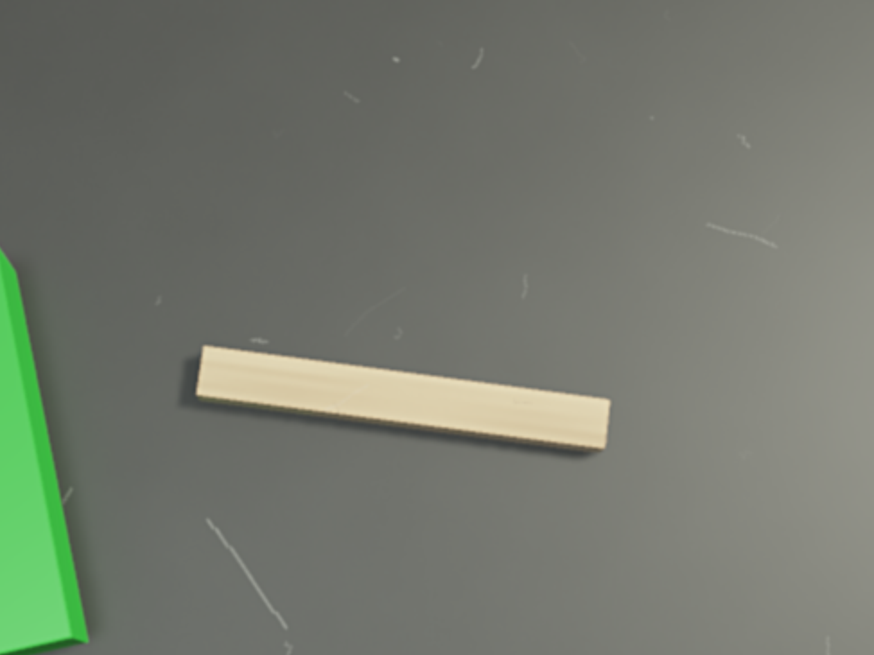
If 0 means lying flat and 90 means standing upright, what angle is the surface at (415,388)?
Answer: About 0°.
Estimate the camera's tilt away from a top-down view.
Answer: About 16°.
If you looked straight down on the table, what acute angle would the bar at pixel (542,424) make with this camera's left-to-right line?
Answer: About 7°.
